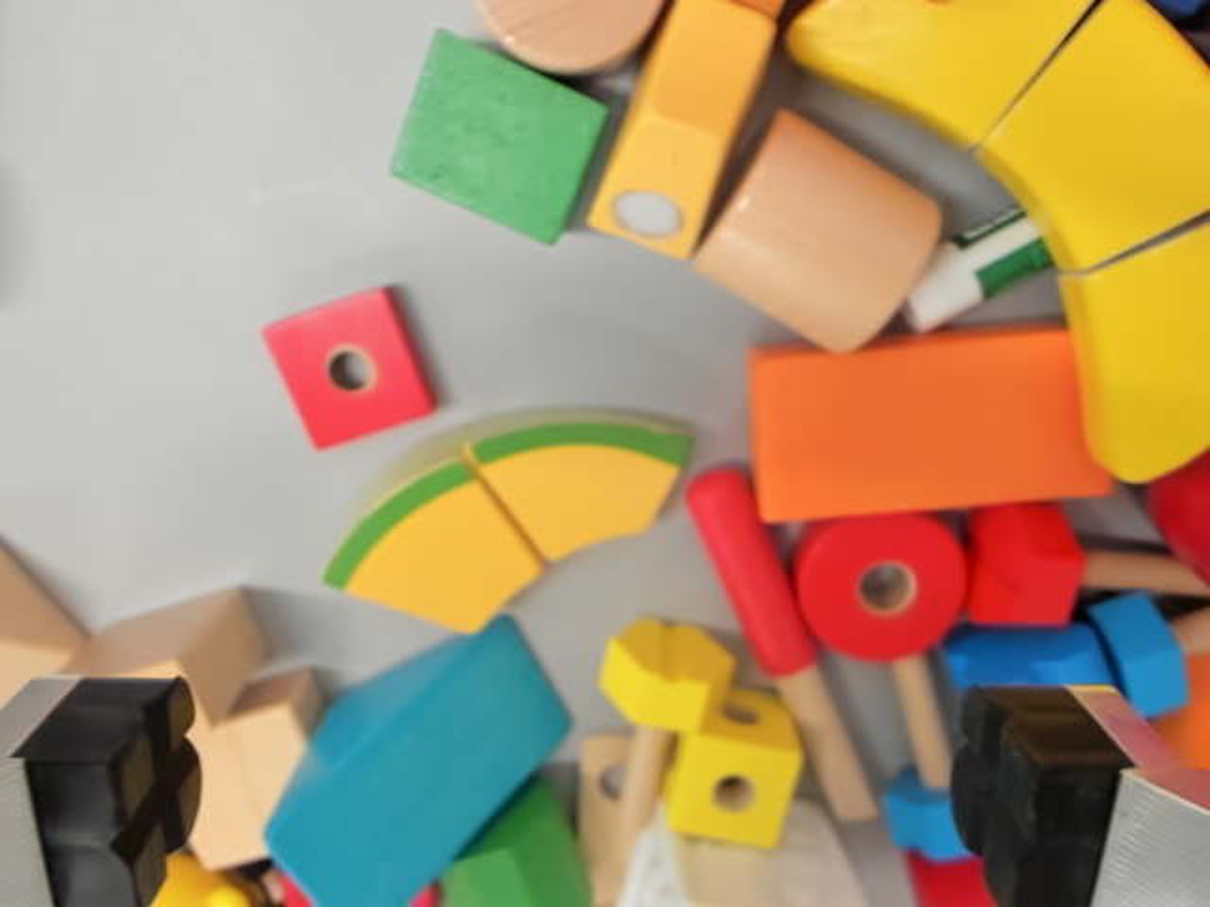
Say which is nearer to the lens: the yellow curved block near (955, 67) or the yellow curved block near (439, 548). the yellow curved block near (955, 67)
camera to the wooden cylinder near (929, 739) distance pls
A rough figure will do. 28 cm
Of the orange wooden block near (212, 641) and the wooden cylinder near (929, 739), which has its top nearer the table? the wooden cylinder
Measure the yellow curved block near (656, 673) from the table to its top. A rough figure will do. 3 cm
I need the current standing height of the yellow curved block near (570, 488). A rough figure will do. 2 cm
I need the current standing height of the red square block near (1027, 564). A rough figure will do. 3 cm
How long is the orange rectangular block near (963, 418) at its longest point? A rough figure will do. 8 cm
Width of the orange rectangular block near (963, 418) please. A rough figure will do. 4 cm
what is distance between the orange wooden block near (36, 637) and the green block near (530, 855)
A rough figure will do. 14 cm
